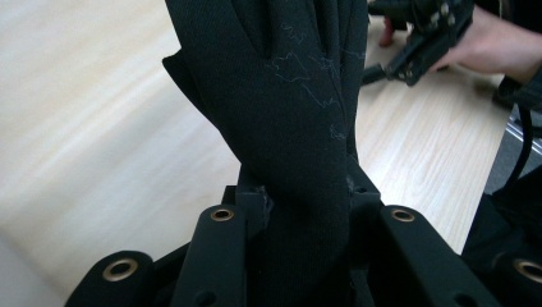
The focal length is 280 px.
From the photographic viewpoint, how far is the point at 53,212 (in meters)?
0.235

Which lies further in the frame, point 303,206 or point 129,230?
point 129,230

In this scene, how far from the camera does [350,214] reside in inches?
3.23

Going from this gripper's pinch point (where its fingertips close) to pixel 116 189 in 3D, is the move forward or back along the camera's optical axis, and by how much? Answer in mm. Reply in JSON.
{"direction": "forward", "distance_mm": 137}

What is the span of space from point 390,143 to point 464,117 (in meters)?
0.124

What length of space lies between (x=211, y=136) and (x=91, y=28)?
0.184 m

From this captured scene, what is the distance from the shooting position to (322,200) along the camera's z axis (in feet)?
0.262

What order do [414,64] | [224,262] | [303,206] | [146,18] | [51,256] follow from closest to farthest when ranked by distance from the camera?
[224,262] → [303,206] → [51,256] → [414,64] → [146,18]

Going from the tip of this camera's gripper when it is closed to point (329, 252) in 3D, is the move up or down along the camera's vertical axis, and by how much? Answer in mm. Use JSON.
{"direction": "down", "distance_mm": 20}

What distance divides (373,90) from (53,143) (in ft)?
1.149

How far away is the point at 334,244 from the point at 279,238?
1.6 cm

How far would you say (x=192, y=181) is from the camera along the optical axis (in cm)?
26.5

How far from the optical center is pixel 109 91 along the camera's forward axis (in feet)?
0.925

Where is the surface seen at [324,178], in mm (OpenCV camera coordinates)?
(15, 7, 81)

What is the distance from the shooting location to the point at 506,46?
30.9 centimetres

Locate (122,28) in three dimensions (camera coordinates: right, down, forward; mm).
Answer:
(-169, -141, 311)

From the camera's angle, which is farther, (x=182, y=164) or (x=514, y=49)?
(x=514, y=49)

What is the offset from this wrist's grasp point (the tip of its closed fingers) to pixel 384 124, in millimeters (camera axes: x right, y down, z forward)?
(125, -42, 217)

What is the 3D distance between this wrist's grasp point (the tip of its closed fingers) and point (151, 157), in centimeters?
19.6

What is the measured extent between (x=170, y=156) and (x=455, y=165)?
0.324 metres

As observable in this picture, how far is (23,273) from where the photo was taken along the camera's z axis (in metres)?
0.216

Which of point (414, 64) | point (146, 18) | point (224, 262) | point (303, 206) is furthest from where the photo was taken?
point (146, 18)

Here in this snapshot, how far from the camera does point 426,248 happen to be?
0.061 m

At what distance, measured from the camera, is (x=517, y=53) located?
31.1cm

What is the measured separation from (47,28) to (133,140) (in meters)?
0.162

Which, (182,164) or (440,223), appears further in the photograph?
(440,223)

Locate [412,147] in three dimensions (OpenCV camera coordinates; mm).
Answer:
(167, -7, 327)
